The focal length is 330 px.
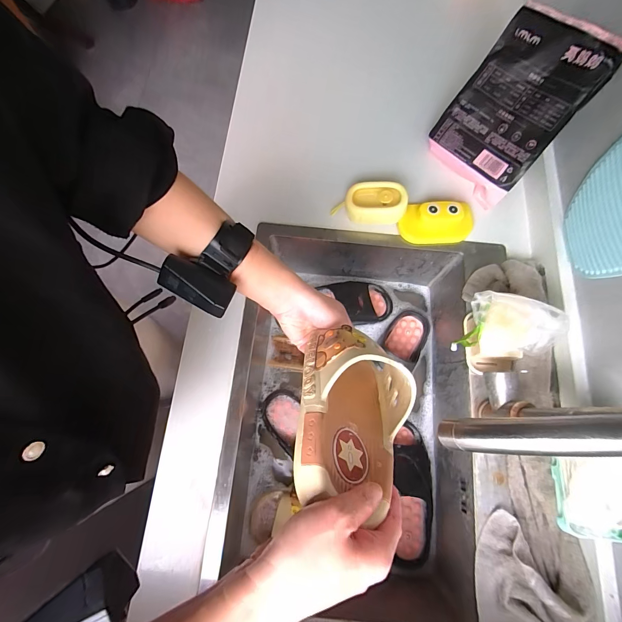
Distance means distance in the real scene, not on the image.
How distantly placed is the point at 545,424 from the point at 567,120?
520mm

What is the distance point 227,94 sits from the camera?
165.4 centimetres

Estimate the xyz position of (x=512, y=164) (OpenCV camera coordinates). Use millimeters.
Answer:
(335, -245, 547)

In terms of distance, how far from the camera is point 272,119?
1357 mm

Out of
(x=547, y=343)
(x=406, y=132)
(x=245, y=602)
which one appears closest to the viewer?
(x=245, y=602)

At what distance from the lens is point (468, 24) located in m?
0.880

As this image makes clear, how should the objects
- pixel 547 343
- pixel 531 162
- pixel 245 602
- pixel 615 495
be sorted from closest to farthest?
pixel 245 602
pixel 615 495
pixel 547 343
pixel 531 162

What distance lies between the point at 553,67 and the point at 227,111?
149.5 cm

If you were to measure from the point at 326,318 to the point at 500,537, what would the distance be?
0.400 m

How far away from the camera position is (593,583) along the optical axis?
0.405 m

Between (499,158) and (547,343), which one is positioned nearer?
(547,343)

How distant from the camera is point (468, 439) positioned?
0.758ft

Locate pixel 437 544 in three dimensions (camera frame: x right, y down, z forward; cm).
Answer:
(21.7, 39.9, 56.4)

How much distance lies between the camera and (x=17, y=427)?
202 mm

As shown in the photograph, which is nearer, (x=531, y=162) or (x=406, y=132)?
(x=531, y=162)

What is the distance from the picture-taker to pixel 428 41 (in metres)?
0.958

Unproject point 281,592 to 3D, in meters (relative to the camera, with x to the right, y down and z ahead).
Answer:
(-0.016, 0.156, 0.182)

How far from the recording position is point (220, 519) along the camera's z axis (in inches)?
17.57

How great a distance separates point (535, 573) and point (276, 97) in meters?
1.524

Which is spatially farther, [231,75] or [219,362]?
[231,75]

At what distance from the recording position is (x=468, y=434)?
9.07 inches

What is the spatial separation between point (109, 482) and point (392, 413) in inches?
10.25

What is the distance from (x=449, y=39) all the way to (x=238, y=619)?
1.277 meters
